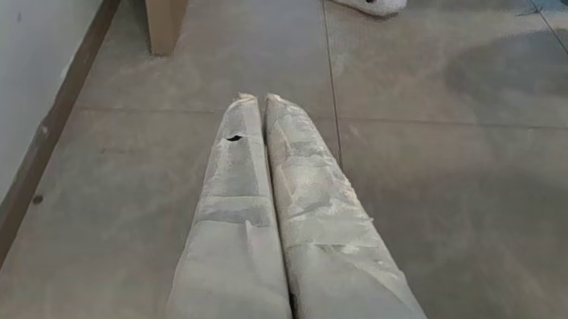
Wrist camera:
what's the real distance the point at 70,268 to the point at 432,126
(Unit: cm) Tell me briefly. Around 79.6 centimetres.
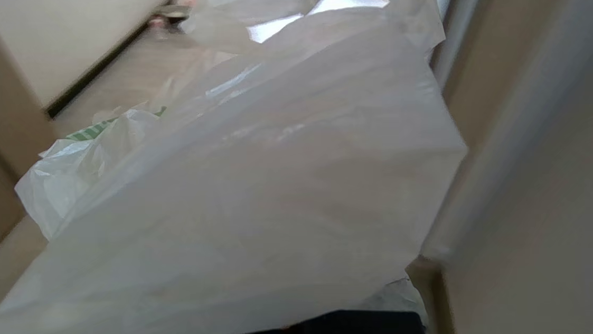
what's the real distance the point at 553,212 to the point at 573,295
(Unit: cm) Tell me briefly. Around 9.9 centimetres.
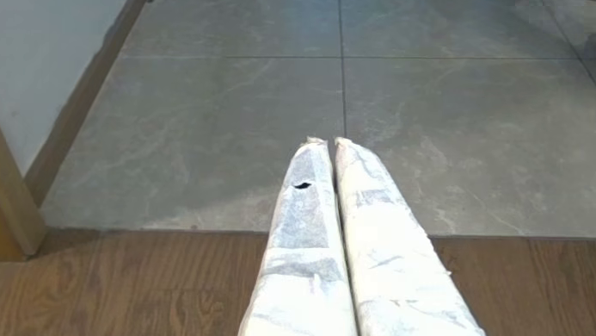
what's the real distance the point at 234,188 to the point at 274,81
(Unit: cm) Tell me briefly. Around 38.5 centimetres.
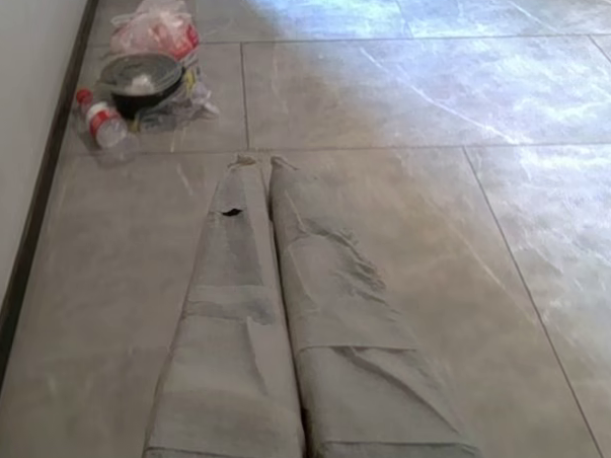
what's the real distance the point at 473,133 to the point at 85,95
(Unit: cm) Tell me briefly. Around 76.2 centimetres.
